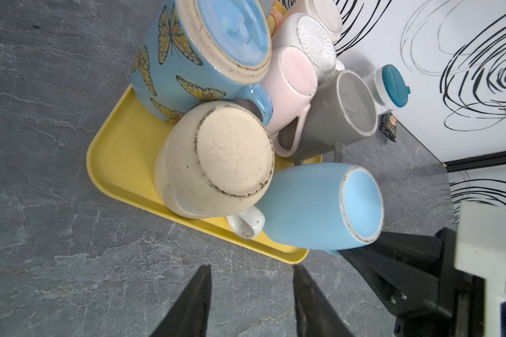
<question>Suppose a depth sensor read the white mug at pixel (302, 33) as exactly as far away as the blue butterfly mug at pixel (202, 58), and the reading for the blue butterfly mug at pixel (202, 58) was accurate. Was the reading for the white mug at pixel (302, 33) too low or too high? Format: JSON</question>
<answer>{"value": "too low"}</answer>
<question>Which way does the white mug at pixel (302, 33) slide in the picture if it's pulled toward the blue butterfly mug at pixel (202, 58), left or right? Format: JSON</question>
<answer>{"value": "left"}</answer>
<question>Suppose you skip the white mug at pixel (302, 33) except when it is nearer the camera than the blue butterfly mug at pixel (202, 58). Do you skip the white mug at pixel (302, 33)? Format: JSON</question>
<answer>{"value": "yes"}</answer>
